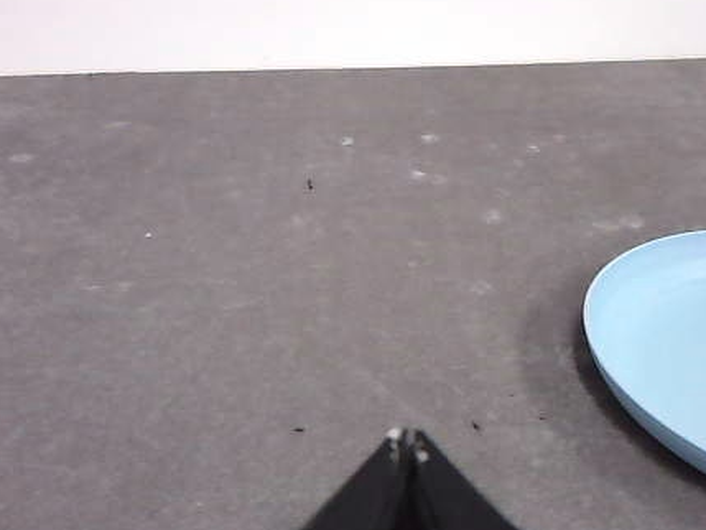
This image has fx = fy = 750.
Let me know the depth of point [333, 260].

42.5 cm

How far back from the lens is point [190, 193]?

50.8 cm

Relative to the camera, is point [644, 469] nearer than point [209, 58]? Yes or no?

yes

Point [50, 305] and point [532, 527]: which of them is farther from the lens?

point [50, 305]

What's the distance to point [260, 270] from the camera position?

41.8 cm

